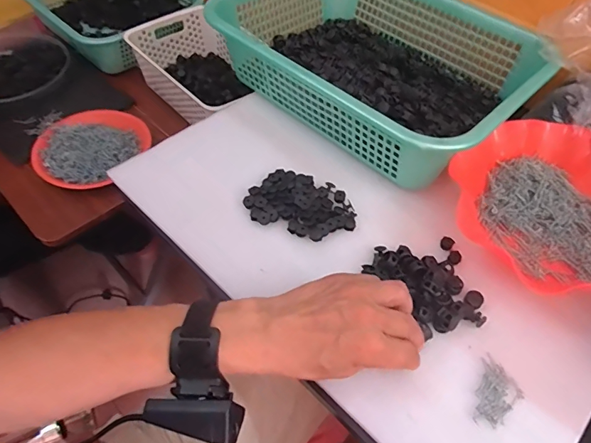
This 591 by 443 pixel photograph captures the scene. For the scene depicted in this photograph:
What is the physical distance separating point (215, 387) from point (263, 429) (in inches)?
7.34

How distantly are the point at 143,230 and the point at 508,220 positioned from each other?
79.1 cm

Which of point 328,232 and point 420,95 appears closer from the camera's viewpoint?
point 328,232

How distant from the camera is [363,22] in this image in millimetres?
705

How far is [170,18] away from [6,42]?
36.8cm

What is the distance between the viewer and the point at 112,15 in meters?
1.080

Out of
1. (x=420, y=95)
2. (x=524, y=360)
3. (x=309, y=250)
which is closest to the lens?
(x=524, y=360)

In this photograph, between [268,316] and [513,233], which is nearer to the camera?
[268,316]

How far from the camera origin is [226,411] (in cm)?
32.6

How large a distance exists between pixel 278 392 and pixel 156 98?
0.702m

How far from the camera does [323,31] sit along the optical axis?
0.680 metres

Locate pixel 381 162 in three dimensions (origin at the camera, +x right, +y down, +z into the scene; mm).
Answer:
(98, -67, 497)

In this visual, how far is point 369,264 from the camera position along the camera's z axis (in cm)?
44.3

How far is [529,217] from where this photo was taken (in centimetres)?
46.7

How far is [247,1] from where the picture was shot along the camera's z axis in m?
0.605

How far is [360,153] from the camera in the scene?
1.688ft

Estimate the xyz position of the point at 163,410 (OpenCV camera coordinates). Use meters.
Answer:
(-0.098, 0.142, 0.339)

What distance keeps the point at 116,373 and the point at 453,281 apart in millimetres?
302

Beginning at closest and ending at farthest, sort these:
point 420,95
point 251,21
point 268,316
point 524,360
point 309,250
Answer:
point 268,316 < point 524,360 < point 309,250 < point 420,95 < point 251,21

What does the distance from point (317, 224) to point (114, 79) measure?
0.686 m

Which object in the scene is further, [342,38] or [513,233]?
[342,38]

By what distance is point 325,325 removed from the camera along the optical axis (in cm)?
33.0

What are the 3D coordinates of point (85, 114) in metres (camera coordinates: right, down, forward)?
(-0.392, -0.202, 0.856)
